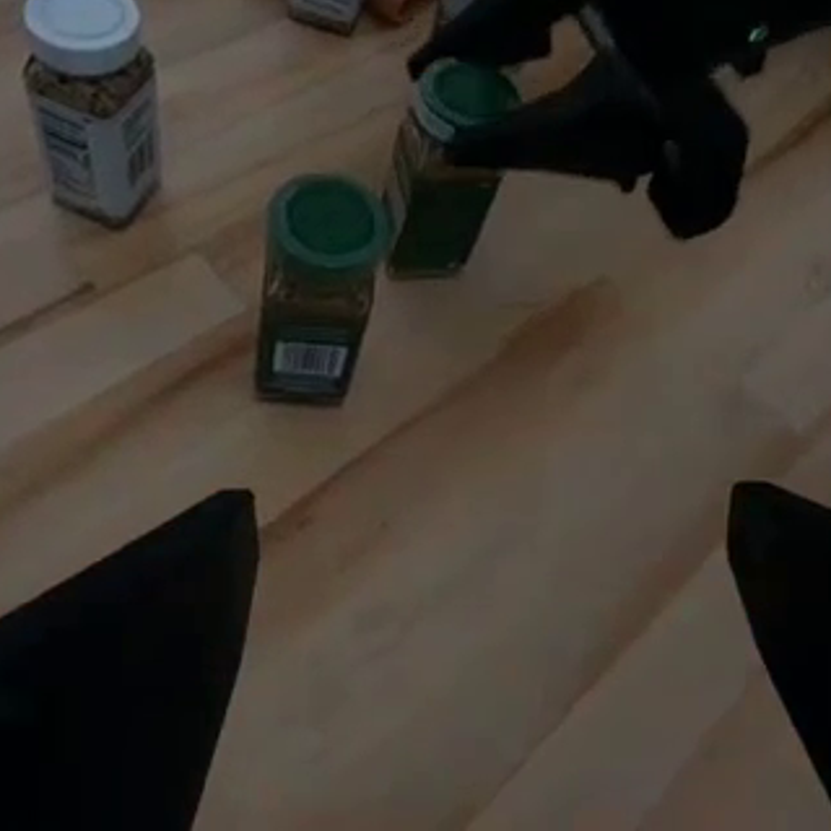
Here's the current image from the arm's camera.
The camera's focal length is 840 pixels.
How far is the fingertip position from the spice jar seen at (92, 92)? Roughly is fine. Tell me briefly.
About 311 millimeters straight-line.
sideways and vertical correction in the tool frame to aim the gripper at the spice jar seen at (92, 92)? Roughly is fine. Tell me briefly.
Go 147 millimeters to the left and 46 millimeters up.
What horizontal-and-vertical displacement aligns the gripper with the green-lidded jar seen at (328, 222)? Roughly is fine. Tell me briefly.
44 millimeters to the left and 1 millimeter up.
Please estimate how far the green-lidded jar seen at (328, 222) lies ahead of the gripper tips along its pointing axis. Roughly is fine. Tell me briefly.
216 millimeters or so.
